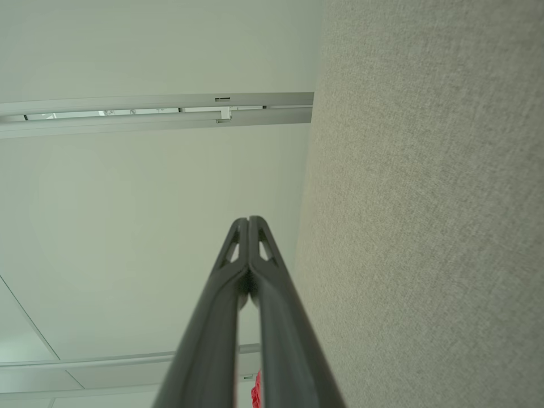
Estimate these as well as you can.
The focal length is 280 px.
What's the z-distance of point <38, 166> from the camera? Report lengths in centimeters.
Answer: 61.5 cm
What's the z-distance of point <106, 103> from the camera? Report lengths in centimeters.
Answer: 58.7 cm
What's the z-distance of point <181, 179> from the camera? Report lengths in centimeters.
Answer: 72.5 cm
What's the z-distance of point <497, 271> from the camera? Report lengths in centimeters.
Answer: 14.3 cm
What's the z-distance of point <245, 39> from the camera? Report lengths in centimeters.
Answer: 59.6 cm
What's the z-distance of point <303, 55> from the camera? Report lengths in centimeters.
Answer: 63.9 cm
